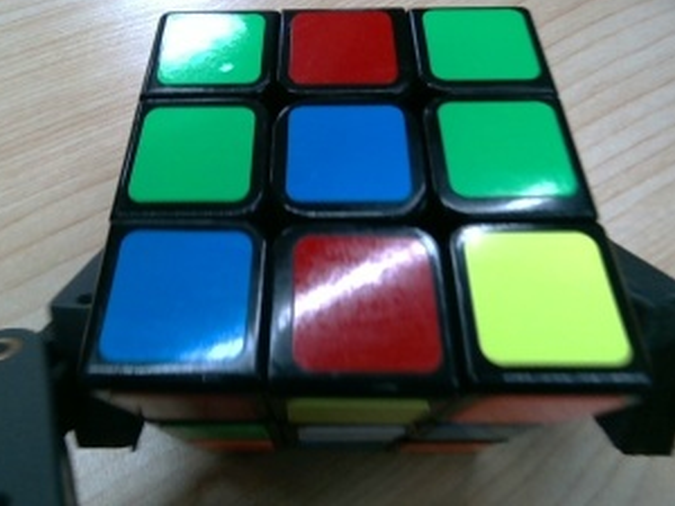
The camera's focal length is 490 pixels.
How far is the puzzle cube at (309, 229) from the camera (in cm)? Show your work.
Actual span: about 6.4 cm
Edge pixels: (111, 229), (599, 229)
Span in the image = 599 - 111 = 488 px
Depth = focal length * actual span / span in the image = 490 * 6.4 / 488 = 6.4 cm
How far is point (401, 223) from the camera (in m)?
0.065
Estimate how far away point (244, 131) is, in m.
0.073
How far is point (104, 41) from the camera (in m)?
0.154
